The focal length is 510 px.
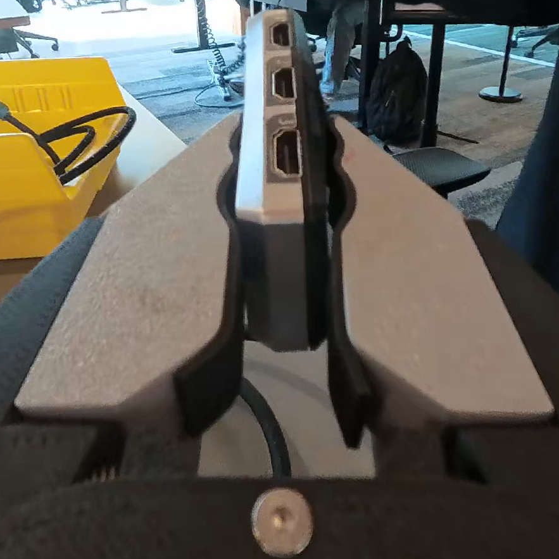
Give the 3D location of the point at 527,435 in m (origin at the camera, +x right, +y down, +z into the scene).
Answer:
(0.030, 0.017, 0.066)

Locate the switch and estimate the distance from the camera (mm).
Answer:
[275,189], 94 mm

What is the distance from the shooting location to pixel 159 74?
3.49m

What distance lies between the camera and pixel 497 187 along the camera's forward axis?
2.03m

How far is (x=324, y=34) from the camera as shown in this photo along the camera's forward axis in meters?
2.67

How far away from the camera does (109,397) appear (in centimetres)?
7.0

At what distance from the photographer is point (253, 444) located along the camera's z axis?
26.3cm

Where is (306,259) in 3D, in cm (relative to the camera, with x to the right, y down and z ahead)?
(0.5, -0.5, 9.5)

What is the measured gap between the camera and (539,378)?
7.1 cm

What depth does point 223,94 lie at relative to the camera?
9.948 feet

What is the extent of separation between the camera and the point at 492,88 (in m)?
2.96
